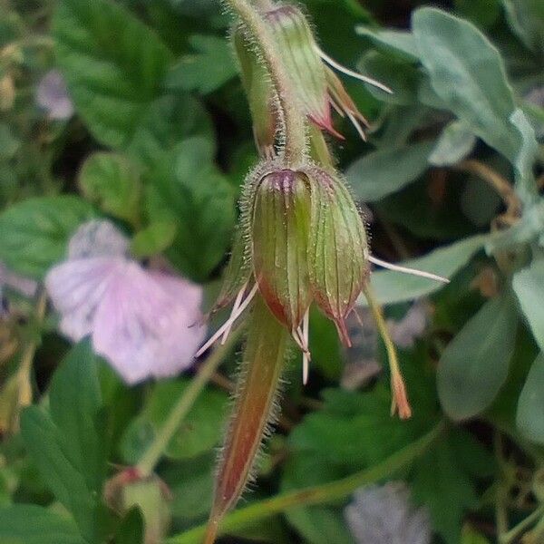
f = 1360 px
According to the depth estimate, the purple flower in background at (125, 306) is 4.8 in from the camera.
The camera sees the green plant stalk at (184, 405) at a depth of 4.5 in.
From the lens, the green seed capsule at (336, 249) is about 3.4 in away.
